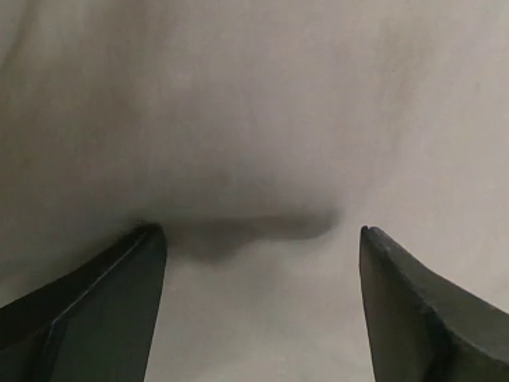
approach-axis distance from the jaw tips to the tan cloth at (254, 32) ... 1.4 inches
